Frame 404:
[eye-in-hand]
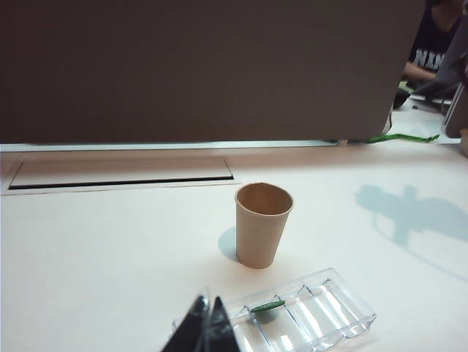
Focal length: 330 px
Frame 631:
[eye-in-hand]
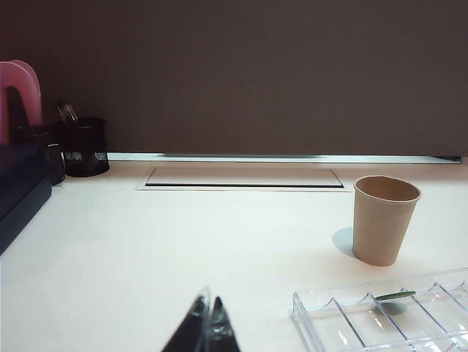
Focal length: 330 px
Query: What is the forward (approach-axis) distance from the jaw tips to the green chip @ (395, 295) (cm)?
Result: 16.0
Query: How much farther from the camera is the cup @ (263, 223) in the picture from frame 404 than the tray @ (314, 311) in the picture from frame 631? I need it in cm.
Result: 5.3
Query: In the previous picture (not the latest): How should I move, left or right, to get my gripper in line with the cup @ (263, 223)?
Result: right
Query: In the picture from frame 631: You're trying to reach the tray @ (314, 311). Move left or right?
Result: right
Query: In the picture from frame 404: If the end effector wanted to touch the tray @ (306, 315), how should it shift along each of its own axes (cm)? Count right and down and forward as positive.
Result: [+8.2, +23.5, +18.6]
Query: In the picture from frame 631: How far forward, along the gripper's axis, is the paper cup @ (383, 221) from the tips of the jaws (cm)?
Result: 23.7
